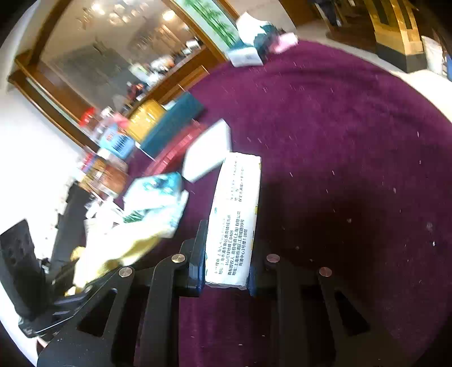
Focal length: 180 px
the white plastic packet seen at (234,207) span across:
2.5 cm
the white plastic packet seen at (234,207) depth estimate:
9.8 cm
